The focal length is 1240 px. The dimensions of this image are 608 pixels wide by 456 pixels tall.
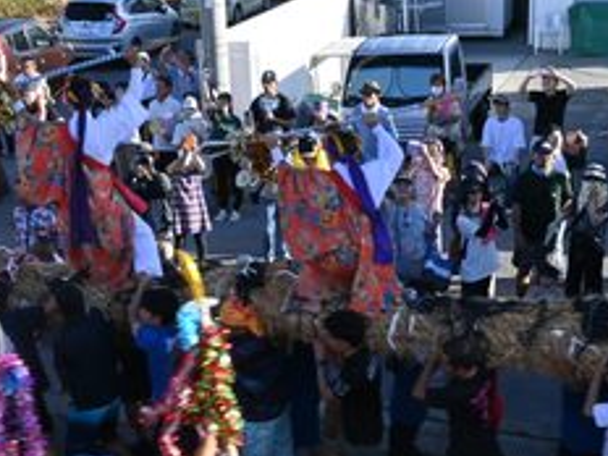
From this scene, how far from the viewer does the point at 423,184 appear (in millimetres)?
9527

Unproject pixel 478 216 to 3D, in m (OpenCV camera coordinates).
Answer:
(1.33, -0.08, 9.49)

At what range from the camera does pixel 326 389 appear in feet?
24.6

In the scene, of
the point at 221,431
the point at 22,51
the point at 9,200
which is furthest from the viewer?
the point at 22,51

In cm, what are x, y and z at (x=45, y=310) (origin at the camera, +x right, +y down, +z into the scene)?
(-162, 52, 781)

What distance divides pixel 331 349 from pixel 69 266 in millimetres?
2254

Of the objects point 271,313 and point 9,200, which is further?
point 9,200

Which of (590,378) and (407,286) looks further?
(407,286)

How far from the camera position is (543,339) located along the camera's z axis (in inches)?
268

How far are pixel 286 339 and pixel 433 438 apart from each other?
5.92 feet

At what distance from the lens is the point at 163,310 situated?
6754 millimetres

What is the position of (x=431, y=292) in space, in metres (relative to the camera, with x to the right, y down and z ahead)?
(0.86, 0.44, 8.38)

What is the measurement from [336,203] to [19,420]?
2651mm

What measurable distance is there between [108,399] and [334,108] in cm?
715

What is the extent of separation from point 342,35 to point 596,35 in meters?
4.71

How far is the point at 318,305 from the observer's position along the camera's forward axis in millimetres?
7251

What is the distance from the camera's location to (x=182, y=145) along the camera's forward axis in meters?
11.4

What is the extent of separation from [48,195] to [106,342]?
2.13 meters

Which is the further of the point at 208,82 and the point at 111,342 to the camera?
the point at 208,82

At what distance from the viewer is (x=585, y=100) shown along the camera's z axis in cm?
2001

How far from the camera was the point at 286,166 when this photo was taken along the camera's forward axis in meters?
7.86

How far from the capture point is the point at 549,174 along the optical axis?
32.6 feet

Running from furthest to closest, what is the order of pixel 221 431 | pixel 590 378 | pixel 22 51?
pixel 22 51 > pixel 590 378 > pixel 221 431
